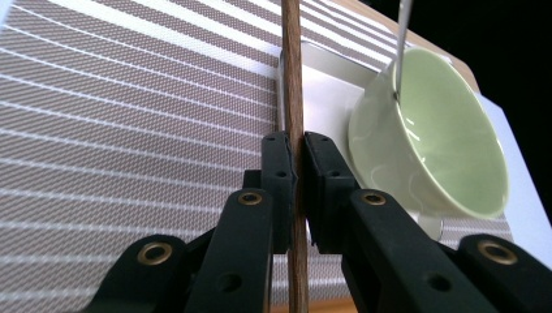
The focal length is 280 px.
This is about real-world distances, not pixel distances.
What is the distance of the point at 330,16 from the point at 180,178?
227mm

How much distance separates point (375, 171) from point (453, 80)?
107 mm

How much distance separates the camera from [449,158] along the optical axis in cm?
23.2

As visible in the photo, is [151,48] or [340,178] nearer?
[340,178]

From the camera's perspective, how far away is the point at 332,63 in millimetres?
234

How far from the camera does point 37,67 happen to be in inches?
5.18

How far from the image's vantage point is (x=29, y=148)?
0.120m

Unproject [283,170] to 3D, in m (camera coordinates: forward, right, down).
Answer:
(0.081, 0.002, 0.004)

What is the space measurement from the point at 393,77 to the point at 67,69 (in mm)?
173

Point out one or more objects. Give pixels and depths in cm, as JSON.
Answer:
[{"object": "brown chopstick", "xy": [292, 72], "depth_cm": 10.6}, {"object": "green bowl", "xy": [441, 131], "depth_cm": 23.7}]

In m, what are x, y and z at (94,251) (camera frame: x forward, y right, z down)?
(0.119, -0.077, 0.040)

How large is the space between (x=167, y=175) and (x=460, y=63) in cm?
54.3

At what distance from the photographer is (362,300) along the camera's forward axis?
66mm

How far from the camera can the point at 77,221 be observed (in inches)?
4.72

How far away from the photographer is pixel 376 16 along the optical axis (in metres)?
0.360

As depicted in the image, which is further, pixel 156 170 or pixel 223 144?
pixel 223 144

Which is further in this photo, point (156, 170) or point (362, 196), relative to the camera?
point (156, 170)

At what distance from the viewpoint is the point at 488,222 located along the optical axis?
301mm
